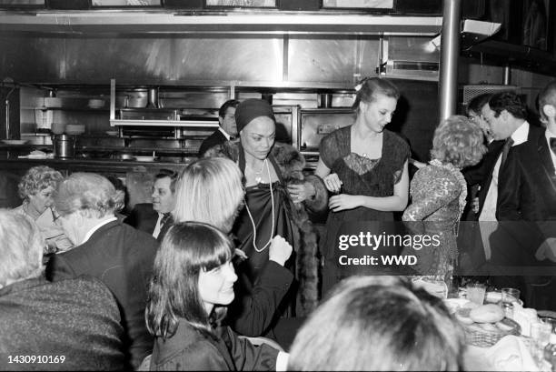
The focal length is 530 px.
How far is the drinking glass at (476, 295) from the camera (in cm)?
235.9
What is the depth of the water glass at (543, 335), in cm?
200.0
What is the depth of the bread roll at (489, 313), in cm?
205.3
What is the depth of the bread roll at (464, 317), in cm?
213.9
